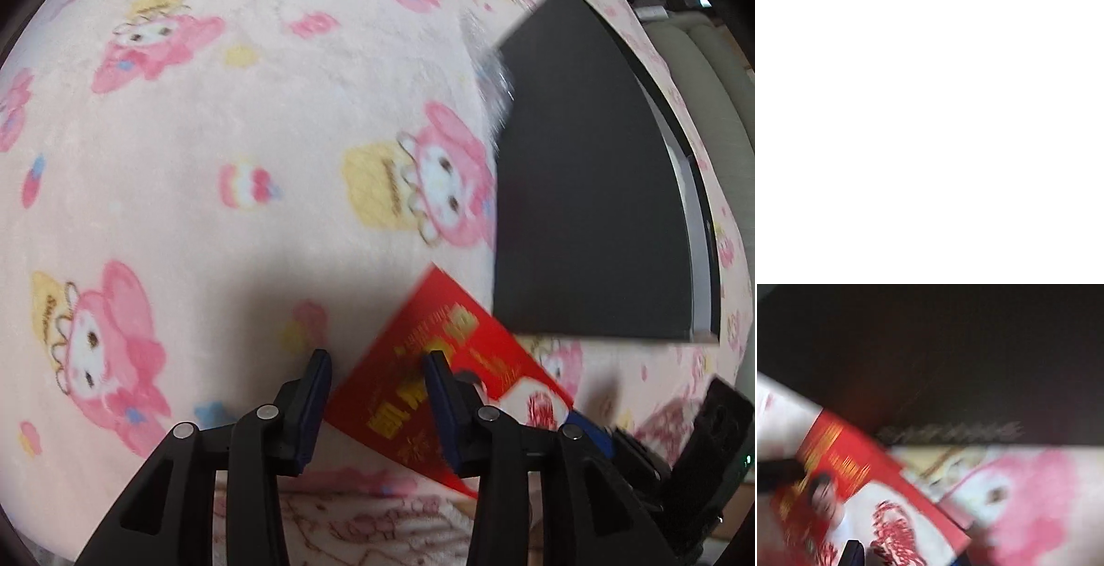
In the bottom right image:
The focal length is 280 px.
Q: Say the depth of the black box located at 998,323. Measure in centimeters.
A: ~6.8 centimeters
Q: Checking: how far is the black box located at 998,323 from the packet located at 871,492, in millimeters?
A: ~105 millimeters
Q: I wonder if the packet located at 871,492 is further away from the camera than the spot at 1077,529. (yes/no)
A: yes
